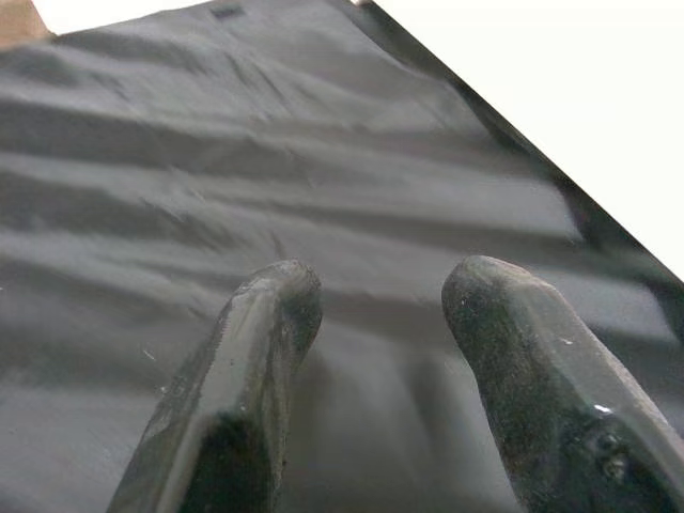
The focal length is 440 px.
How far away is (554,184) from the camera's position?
0.720ft

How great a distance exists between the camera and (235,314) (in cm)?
7.2

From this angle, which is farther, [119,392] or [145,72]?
[145,72]

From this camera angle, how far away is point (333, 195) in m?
0.233

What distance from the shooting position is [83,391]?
16.6 cm

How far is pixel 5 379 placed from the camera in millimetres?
171

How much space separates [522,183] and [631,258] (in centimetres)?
6.2

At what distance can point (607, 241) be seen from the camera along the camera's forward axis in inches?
7.54

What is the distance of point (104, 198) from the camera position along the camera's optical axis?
0.818 ft

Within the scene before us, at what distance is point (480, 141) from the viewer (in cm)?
25.0

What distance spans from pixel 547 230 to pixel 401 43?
0.730ft

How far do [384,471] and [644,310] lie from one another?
4.82 inches

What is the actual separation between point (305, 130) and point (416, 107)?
0.074m

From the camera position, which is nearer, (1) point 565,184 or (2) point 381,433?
(2) point 381,433

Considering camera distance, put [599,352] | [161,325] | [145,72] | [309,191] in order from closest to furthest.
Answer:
[599,352] < [161,325] < [309,191] < [145,72]

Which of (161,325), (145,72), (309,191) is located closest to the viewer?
(161,325)

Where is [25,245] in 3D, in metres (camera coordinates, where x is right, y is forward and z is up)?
(-0.168, 0.226, 0.006)

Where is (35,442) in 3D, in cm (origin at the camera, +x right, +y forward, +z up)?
(-11.0, 15.4, -6.6)

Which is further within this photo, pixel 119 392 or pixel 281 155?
pixel 281 155

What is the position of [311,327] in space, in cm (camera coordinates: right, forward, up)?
(-0.7, 9.5, -1.5)

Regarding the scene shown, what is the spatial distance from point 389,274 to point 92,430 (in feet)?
0.423

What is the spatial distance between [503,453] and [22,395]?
0.586 feet

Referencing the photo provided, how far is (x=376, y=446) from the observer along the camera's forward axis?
0.456 feet
